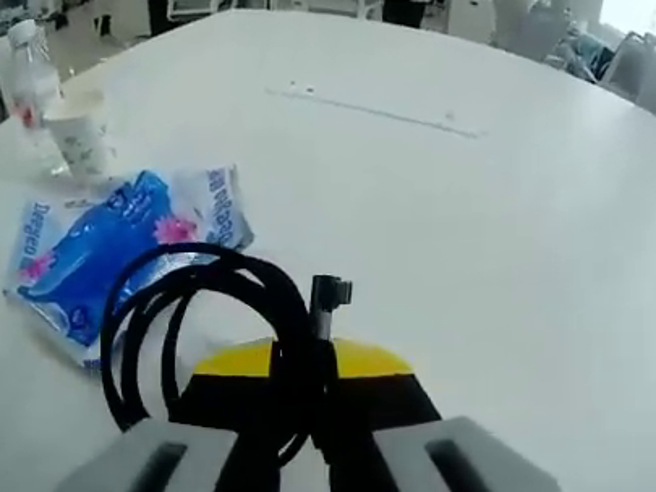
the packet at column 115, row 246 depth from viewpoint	190 mm.
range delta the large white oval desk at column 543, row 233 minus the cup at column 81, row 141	39 mm.
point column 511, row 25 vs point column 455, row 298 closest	Point column 455, row 298.
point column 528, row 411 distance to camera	177 mm.
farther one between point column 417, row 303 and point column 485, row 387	Point column 417, row 303.
